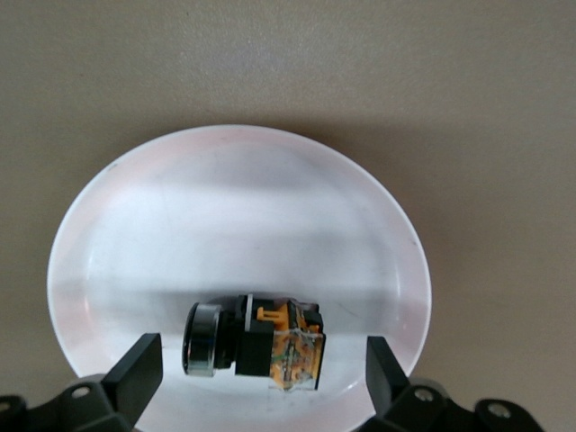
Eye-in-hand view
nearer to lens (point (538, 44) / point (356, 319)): Point (538, 44).
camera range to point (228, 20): 14.6 centimetres.
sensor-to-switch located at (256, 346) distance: 16.4 centimetres.
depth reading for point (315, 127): 16.0 centimetres.
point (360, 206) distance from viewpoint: 16.3 centimetres.
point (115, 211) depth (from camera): 16.5 centimetres.
